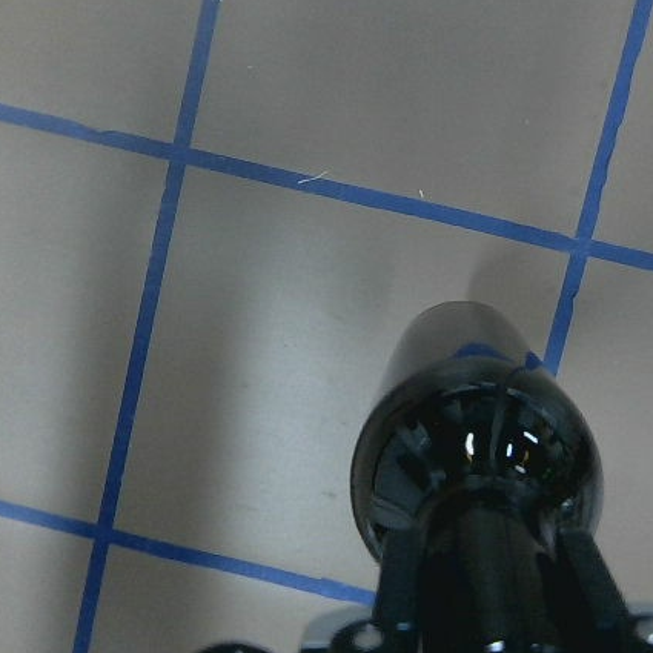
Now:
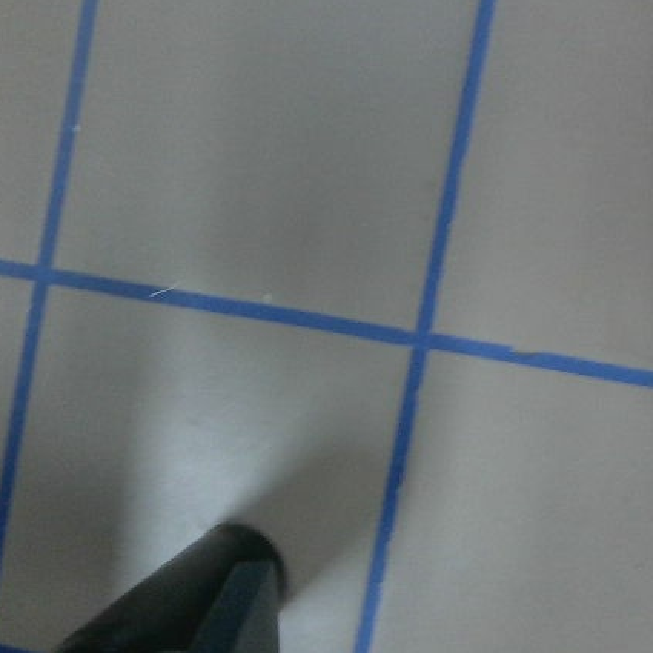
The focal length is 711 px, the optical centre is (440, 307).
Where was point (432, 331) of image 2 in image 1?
[595, 237]
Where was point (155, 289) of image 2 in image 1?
[303, 177]
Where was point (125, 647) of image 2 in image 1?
moved
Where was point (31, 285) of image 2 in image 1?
[167, 164]
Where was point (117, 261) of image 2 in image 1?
[262, 145]
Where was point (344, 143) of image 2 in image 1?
[514, 32]
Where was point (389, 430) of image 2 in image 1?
[540, 338]
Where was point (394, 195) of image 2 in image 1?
[563, 92]
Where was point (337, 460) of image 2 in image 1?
hidden
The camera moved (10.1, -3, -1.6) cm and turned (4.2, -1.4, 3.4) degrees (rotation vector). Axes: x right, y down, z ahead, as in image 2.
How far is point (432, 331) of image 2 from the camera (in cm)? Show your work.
Match in image 1: (595, 237)
Lens distortion: small
With the camera's turn undone = (595, 237) rotated by (-4.2, 1.4, -3.4) degrees = (610, 279)
Shift in x = 610 - 432 = 178 px
Pixels from centre = 610 - 440 = 170 px
Depth = (focal length · move right - pixels from centre · move ahead) / shift = (711 · 10.1 - 170 · (-1.6)) / 178 = (7181.1 - (-272)) / 178 = 7453.1 / 178 = 41.9 cm
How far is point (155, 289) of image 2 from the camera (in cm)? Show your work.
Match in image 1: (303, 177)
Lens distortion: small
With the camera's turn undone = (303, 177) rotated by (-4.2, 1.4, -3.4) degrees = (316, 238)
Shift in x = 316 - 155 = 161 px
Pixels from centre = 316 - 440 = -124 px
Depth = (focal length · move right - pixels from centre · move ahead) / shift = (711 · 10.1 - (-124) · (-1.6)) / 161 = (7181.1 - 198.4) / 161 = 6982.7 / 161 = 43.4 cm
